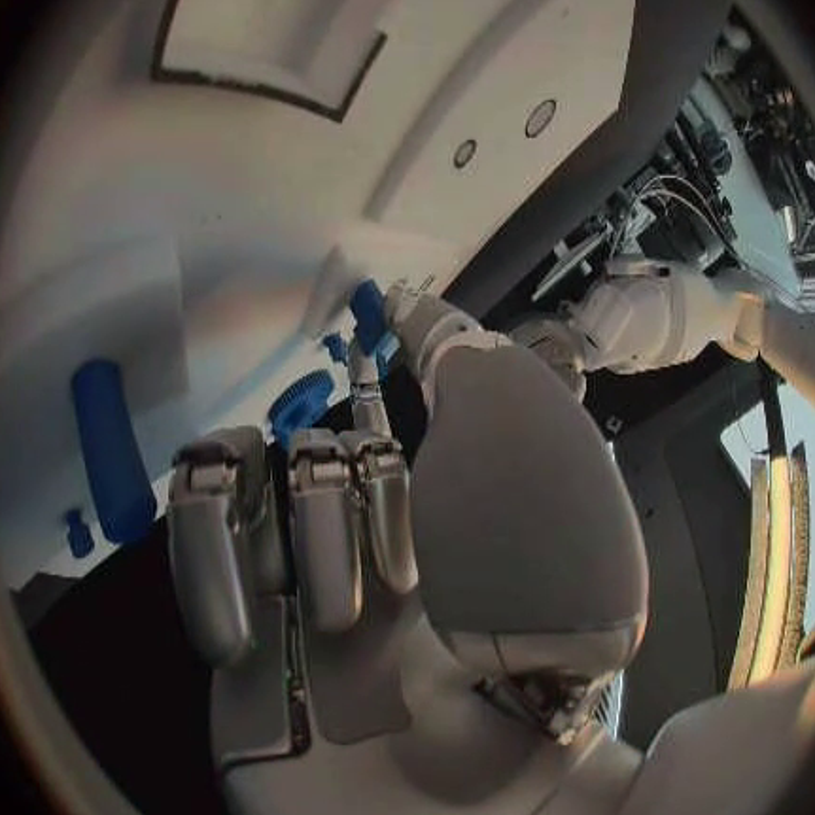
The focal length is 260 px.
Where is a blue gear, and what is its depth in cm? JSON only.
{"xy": [305, 399], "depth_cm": 19.2}
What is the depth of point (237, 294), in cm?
7.6
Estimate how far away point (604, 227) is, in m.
1.124
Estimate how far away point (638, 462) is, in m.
2.184
